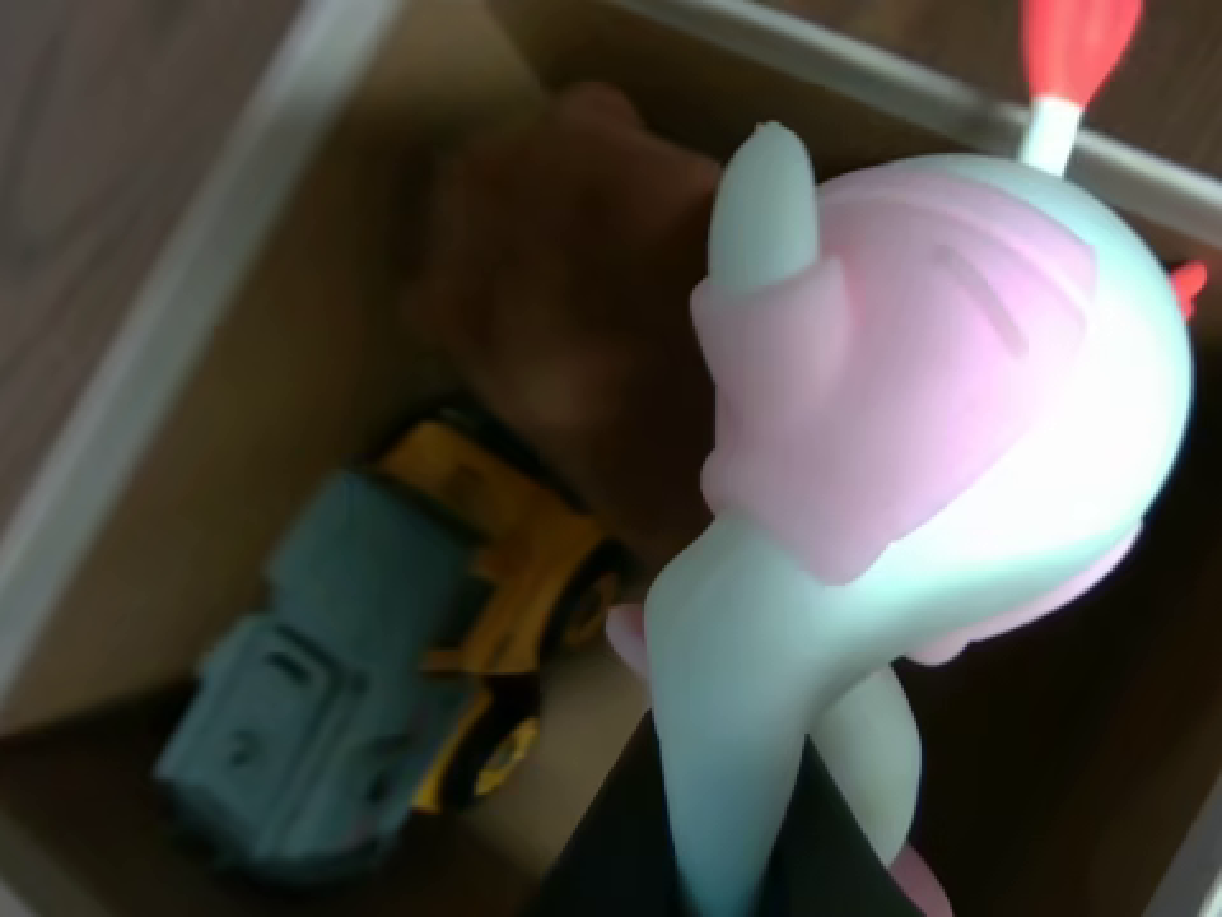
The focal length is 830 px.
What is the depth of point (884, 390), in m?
0.078
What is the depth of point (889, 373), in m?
0.078
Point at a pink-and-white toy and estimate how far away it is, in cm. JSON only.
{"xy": [938, 306], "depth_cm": 7.8}
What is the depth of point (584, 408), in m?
0.146
